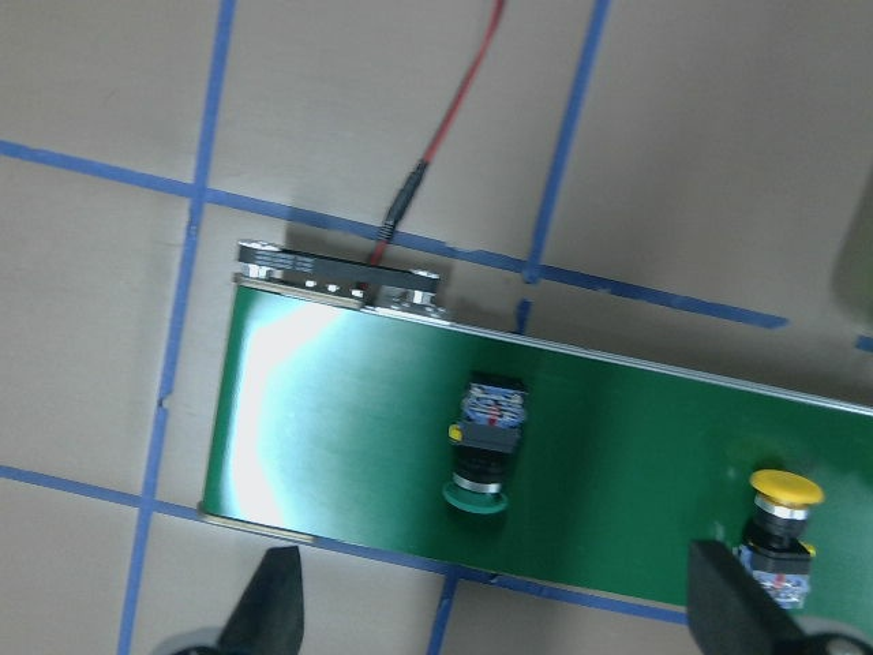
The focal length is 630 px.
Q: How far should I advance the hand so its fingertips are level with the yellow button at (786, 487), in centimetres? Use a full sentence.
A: In the pointing direction, the distance still to close between the jaws and the yellow button at (786, 487) is 21.1 centimetres.
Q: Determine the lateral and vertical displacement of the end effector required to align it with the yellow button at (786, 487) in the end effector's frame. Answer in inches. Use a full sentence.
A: To line the gripper up with the yellow button at (786, 487) in its own frame, it should move 7.5 inches right and 2.4 inches down.
